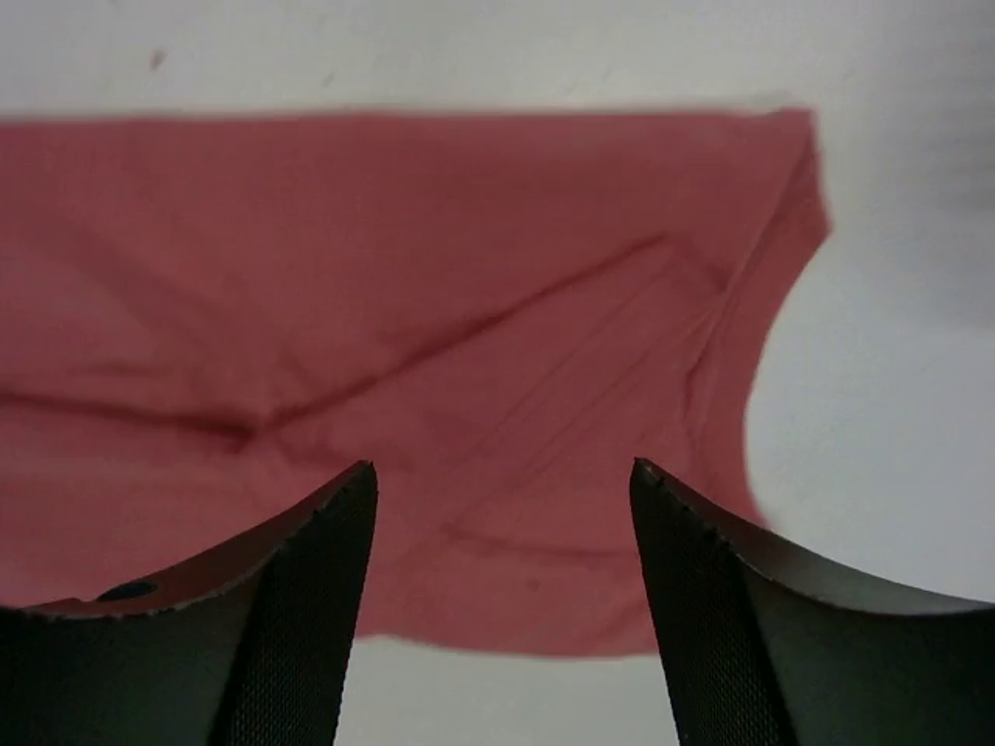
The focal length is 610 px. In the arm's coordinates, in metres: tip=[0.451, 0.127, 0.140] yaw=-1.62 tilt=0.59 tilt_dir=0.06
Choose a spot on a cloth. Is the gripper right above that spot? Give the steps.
Cloth: pixel (492, 306)
Spot straight below the gripper: (528, 345)
Offset right in the picture ≈ -0.015 m
Offset up in the picture ≈ 0.016 m
Picture right, in the arm's axes = (cos(yaw), sin(yaw)) = (cos(-1.62), sin(-1.62)) = (-0.049, -0.999)
Picture up, in the arm's axes = (-sin(yaw), cos(yaw)) = (0.999, -0.049)
Move = offset right × picture right + offset up × picture up = -0.015 × (-0.049, -0.999) + 0.016 × (0.999, -0.049) = (0.017, 0.014) m
New position = tip + move = (0.451, 0.127) + (0.017, 0.014) = (0.468, 0.141) m
Length of the move = √(0.017² + 0.014²) = 0.022 m
Lined up (within 0.02 m)? 0.022 ≥ 0.02, so no
